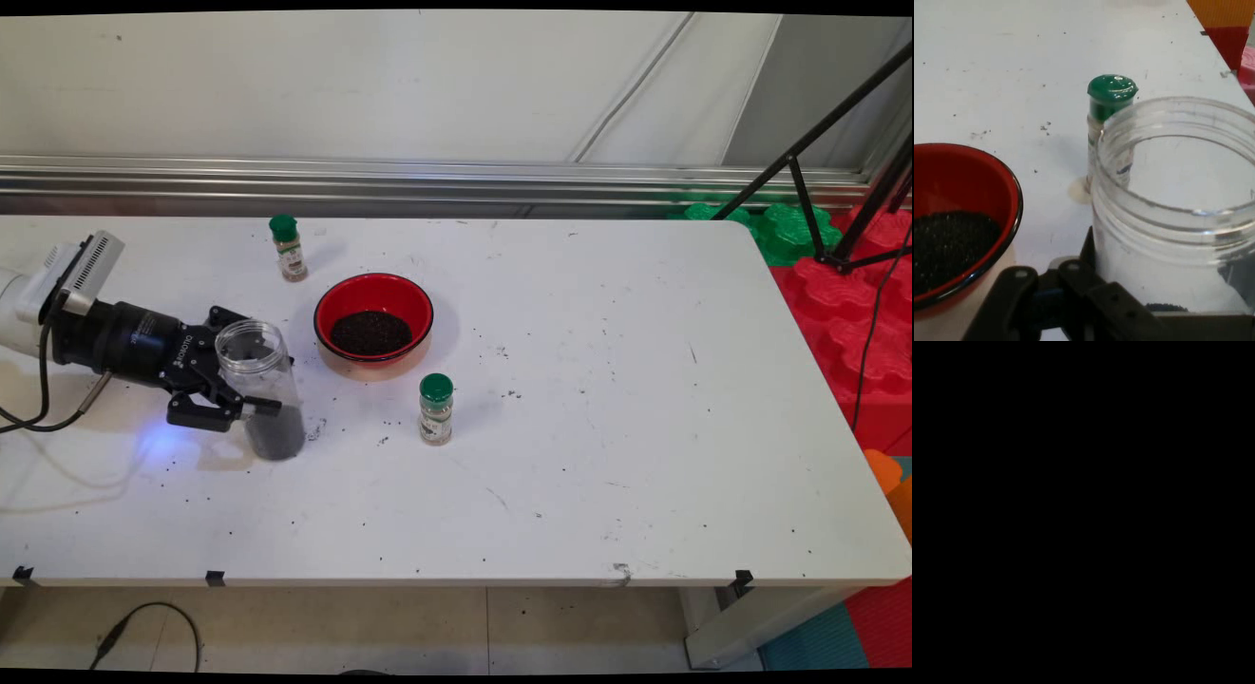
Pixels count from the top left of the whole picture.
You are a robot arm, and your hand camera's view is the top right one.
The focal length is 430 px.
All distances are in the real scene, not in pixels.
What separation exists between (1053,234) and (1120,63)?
305mm

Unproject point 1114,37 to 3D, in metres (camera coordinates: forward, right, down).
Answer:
(0.632, 0.044, -0.194)

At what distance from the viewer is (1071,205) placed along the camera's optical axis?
0.373m

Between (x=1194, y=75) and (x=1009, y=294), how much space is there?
0.471 metres

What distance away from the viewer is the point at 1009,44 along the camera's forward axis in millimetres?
622

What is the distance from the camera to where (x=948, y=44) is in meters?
0.629

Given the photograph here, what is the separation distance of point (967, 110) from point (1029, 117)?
0.245ft

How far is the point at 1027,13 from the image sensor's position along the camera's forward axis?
713 mm

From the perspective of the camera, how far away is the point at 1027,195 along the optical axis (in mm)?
384

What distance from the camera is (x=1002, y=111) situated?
1.609ft

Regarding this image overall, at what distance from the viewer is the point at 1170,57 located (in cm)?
57.9

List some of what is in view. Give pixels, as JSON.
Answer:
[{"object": "jar", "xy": [1188, 213]}, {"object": "spice bottle", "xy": [1106, 113]}]

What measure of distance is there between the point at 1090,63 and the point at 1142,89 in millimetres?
94

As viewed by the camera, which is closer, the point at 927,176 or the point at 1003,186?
the point at 1003,186

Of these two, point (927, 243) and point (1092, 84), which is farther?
point (1092, 84)

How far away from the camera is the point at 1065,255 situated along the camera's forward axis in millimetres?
330

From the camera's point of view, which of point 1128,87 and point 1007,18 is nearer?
point 1128,87

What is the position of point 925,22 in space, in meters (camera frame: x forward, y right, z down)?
(0.690, -0.253, -0.235)
